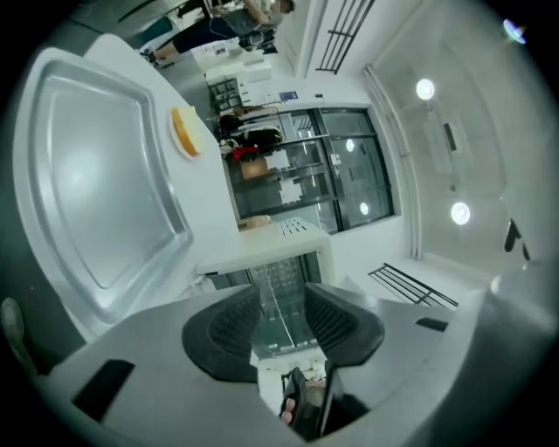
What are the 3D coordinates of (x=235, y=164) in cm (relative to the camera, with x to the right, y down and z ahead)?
(-115.4, -140.5, 297.4)

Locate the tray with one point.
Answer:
[95, 174]

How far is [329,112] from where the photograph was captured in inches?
119.91

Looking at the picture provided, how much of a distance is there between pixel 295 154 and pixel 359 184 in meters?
1.930

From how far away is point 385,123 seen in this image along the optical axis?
9.069 feet

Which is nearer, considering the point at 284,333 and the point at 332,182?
the point at 284,333

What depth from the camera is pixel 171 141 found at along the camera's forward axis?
0.672 feet

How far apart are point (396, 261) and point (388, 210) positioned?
1622 mm

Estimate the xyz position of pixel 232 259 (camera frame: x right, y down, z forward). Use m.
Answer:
(-0.085, 0.065, 0.213)

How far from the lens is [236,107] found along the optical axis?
240.8 centimetres

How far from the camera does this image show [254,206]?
3107 millimetres

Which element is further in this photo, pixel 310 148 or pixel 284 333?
pixel 310 148

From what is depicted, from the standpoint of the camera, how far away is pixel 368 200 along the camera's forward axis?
132.55 inches

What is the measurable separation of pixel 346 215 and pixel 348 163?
142.4 cm

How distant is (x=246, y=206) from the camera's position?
3.099 m

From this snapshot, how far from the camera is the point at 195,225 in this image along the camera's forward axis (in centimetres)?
27.3

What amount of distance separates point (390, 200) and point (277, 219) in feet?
11.688

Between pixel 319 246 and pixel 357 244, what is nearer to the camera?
pixel 319 246
